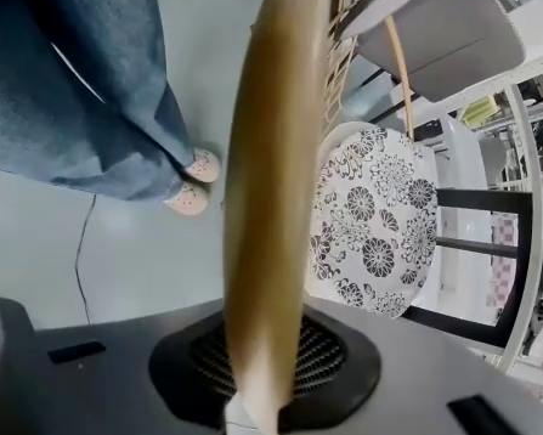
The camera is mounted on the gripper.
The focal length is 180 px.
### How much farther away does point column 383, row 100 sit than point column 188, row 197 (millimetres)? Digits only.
254

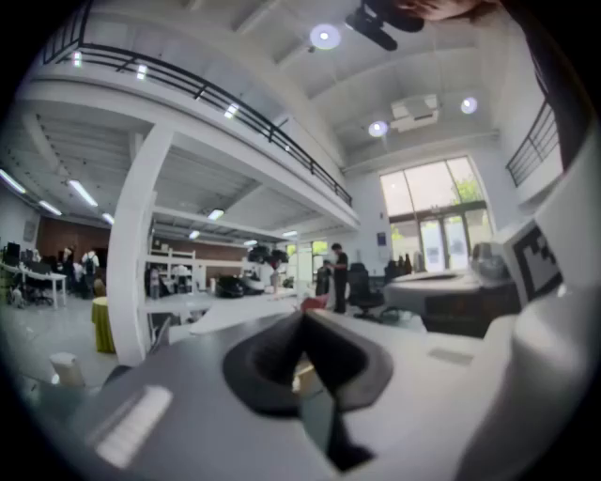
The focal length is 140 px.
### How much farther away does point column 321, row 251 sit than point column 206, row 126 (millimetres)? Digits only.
4627

